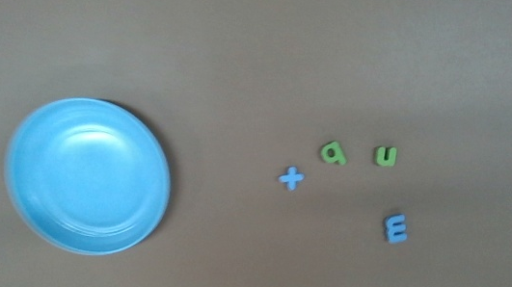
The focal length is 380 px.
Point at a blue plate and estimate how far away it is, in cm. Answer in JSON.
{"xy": [90, 176], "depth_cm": 48.1}
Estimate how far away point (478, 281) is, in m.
0.527
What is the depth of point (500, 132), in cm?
47.3
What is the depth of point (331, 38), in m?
0.443
